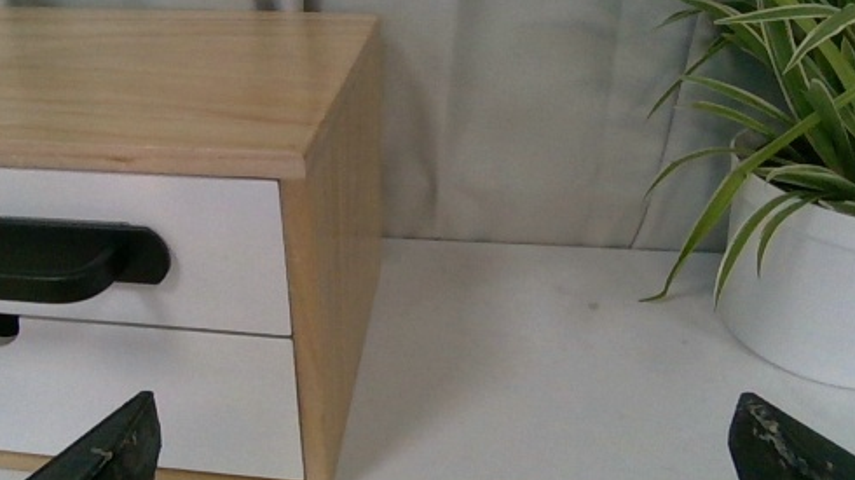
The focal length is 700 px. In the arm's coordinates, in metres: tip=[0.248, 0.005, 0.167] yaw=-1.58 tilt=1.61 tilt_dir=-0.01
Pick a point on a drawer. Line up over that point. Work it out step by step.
Drawer: pixel (225, 236)
Spot straight below the gripper: below the image
Gap right in the image ≈ -0.074 m
Gap up in the image ≈ 0.187 m
Image right, in the arm's axes = (cos(yaw), sin(yaw)) = (cos(-1.58), sin(-1.58)) = (-0.009, -1.000)
Image up, in the arm's axes = (-sin(yaw), cos(yaw)) = (1.000, -0.009)
Move = gap right * image right + gap up * image up = -0.074 * (-0.009, -1.000) + 0.187 * (1.000, -0.009) = (0.188, 0.072) m
New position = tip + move = (0.248, 0.005) + (0.188, 0.072) = (0.436, 0.077) m
Length of the move = sqrt(0.188^2 + 0.072^2) = 0.201 m
Already lined up (within 0.02 m)? 0.201 >= 0.02, so no
